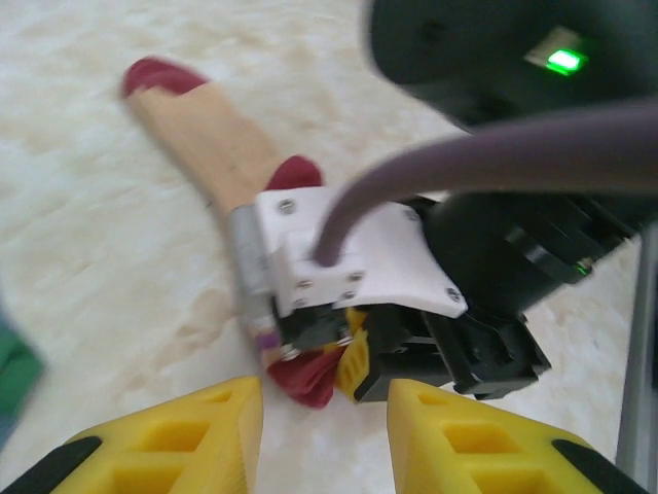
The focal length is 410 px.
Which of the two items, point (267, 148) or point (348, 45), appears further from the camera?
point (348, 45)

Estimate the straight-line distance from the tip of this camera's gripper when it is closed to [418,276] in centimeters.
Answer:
6.6

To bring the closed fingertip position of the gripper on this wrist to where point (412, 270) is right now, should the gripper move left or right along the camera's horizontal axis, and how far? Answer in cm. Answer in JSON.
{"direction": "right", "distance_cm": 3.2}

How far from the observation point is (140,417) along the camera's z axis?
2.77 inches

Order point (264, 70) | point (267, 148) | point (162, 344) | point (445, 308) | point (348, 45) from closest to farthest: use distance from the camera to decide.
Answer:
point (445, 308)
point (162, 344)
point (267, 148)
point (264, 70)
point (348, 45)

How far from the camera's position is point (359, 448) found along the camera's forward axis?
9.09 inches

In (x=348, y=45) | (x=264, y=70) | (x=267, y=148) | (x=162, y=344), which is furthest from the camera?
(x=348, y=45)

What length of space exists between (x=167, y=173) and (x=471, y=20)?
258mm

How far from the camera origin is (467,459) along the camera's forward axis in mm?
59

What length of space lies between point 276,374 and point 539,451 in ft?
0.563

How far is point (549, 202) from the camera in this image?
13.0cm

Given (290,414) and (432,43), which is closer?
(432,43)

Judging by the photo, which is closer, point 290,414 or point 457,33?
point 457,33

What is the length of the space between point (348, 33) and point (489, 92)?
514 millimetres

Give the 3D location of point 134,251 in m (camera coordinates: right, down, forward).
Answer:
(-0.116, 0.001, 0.249)

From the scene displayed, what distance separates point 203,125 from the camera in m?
0.330

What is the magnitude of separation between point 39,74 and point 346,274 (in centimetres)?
31.9

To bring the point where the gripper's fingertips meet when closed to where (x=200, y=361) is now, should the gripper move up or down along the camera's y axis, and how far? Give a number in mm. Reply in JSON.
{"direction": "down", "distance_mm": 28}

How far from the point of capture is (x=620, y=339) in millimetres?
375

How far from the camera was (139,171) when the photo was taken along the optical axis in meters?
0.284

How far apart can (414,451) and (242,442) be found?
0.102 ft

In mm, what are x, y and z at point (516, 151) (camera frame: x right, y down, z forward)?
(22, -11, 45)

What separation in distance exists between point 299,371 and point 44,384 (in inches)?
4.85

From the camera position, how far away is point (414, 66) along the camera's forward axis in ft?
0.277

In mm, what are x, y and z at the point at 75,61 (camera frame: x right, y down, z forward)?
(-198, -152, 321)

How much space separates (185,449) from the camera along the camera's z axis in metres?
0.073

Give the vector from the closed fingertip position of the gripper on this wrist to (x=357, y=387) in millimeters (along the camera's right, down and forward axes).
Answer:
(16, 31, 98)
